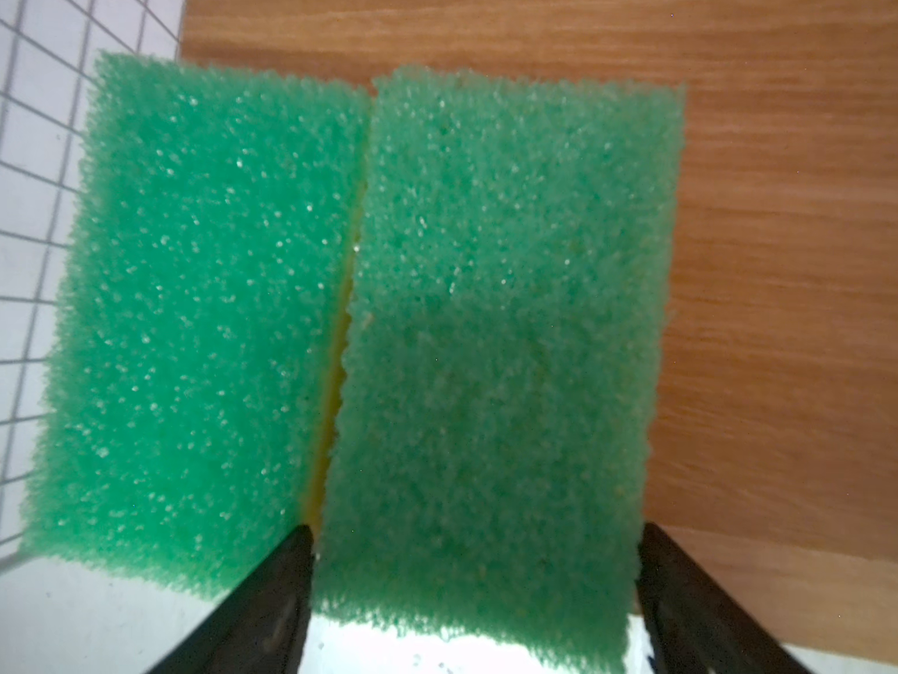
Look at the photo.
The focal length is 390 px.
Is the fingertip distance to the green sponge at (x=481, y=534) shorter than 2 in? yes
